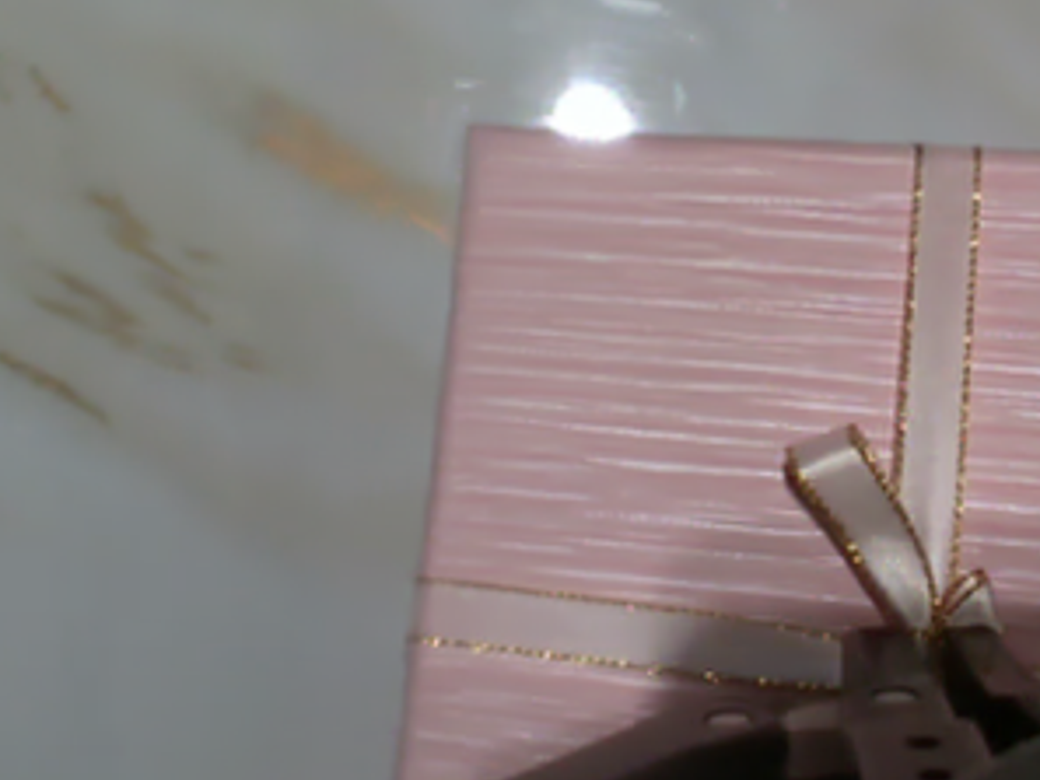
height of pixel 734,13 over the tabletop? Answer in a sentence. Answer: Pixel 734,13 is 0.000 m above the tabletop.
